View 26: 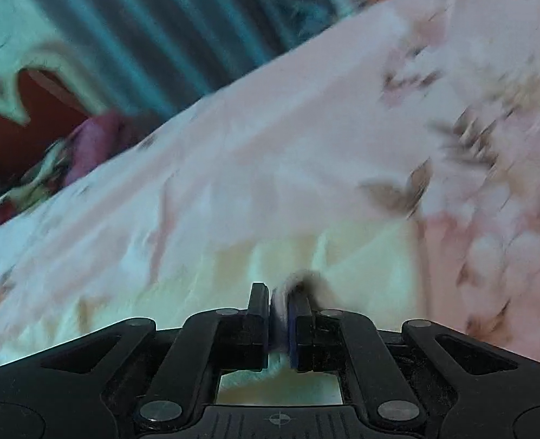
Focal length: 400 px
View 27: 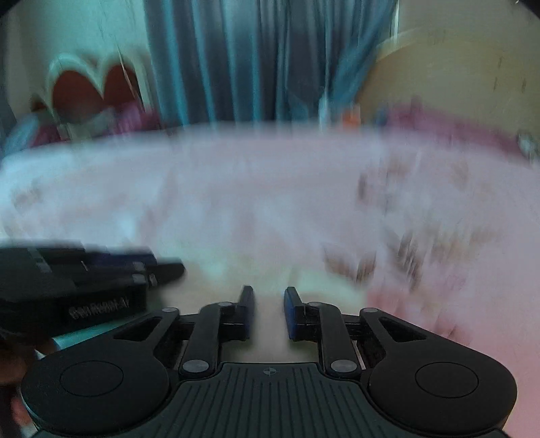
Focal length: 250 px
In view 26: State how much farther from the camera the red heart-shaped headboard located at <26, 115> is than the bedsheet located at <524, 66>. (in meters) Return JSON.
{"value_m": 1.351}
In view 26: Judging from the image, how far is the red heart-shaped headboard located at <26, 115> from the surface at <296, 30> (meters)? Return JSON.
{"value_m": 1.263}
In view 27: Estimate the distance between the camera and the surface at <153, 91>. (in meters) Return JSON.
{"value_m": 1.253}
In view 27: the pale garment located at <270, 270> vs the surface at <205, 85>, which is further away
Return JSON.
{"value": "surface at <205, 85>"}
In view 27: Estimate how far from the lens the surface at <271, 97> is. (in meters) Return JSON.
{"value_m": 1.201}
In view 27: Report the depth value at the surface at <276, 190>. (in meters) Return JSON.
{"value_m": 0.256}
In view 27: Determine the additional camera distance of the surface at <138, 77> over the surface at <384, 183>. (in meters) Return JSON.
{"value_m": 0.917}
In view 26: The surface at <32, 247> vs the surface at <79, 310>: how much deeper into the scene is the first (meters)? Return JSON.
{"value_m": 0.137}
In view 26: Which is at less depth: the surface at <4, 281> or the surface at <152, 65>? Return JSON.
{"value": "surface at <4, 281>"}
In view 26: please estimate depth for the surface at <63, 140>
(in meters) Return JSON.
{"value_m": 1.600}
